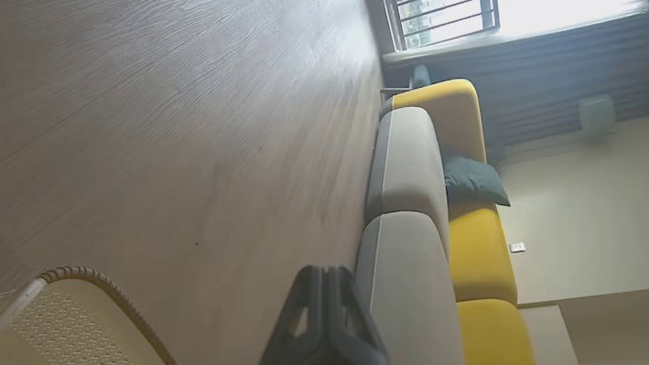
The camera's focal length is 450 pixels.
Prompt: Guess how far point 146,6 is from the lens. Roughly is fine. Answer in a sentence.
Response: From where the picture was taken, point 146,6 is about 3 feet away.

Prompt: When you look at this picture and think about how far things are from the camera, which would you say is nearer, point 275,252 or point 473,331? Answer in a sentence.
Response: Depth-wise, of point 275,252 and point 473,331, the nearer is point 275,252.

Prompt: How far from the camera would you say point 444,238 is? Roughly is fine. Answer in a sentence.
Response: In camera coordinates, point 444,238 has a depth of 7 feet.

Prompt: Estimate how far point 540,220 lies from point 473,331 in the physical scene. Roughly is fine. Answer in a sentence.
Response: Measured in 3D, the distance from point 473,331 to point 540,220 is 4 feet.

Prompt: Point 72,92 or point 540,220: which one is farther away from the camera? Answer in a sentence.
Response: Comparing point 540,220 and point 72,92, the more distant object is point 540,220.

